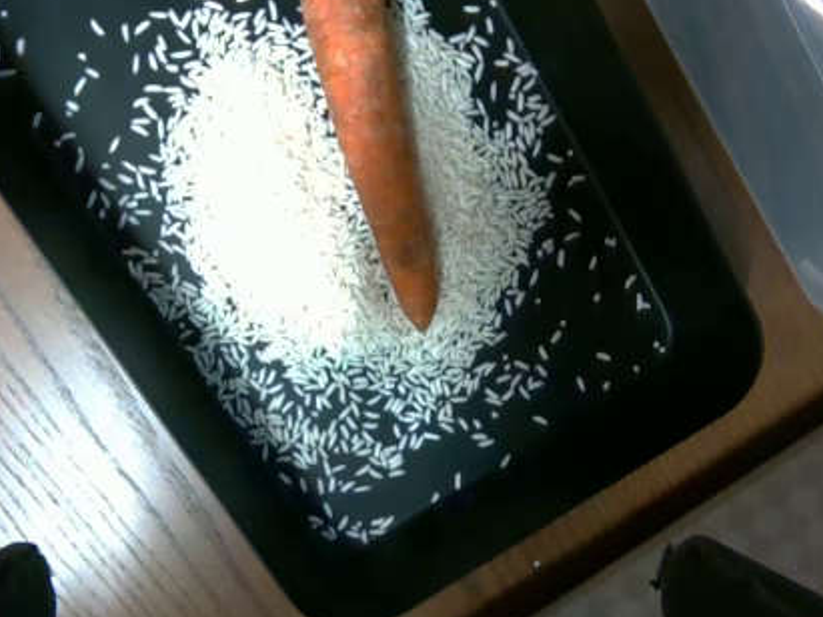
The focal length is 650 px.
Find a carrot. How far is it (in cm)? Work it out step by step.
Pixel: (359, 51)
Edge pixels: (347, 161), (415, 145)
Size in pixels = √((415 − 347)² + (161 − 145)²) = 70 px
True size ≈ 2.4 cm
Depth = focal length × true size / size in pixels = 650 × 2.4 / 70 = 22.3 cm
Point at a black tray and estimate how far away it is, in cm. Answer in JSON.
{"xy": [355, 583], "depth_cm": 25.1}
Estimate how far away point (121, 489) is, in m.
0.26
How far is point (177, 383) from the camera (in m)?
0.24
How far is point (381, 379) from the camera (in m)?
0.25
